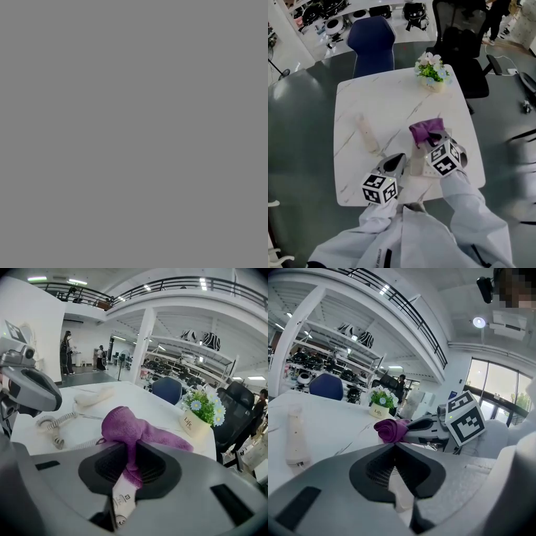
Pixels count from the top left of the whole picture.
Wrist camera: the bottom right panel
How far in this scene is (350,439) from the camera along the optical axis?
20.4cm

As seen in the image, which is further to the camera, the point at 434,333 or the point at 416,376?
the point at 416,376

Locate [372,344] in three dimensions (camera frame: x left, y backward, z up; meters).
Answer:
(0.672, -1.523, 1.340)

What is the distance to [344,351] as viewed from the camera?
1.186 meters

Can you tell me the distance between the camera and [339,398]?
824mm

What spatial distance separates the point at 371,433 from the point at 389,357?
4436 mm

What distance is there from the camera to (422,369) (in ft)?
12.716

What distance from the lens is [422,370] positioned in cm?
401.9

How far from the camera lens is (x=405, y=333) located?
1.678 metres

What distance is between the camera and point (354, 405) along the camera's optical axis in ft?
1.553

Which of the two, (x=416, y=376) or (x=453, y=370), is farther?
(x=416, y=376)

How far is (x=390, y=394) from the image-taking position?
44.9 cm

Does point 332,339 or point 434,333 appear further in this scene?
point 434,333

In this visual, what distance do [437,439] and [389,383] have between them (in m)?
1.165

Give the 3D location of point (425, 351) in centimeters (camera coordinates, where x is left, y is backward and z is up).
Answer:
(-79.5, -235.4, 165.4)

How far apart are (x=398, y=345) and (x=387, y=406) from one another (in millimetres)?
2991

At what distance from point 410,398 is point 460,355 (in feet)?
11.892
